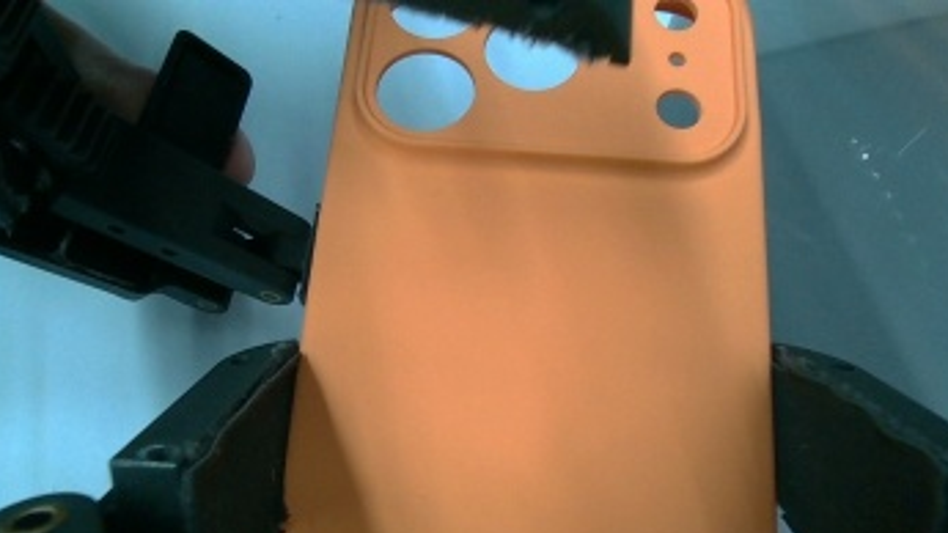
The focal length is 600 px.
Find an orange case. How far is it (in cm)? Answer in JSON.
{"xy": [531, 457], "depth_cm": 8.0}
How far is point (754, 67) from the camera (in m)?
0.090
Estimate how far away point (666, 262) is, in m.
0.085
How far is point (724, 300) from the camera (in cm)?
8.4
